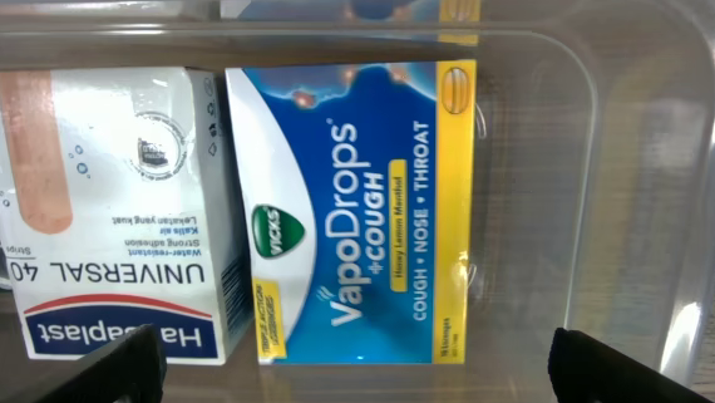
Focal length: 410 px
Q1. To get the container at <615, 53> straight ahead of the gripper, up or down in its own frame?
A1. up

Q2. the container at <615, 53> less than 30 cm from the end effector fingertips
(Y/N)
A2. Y

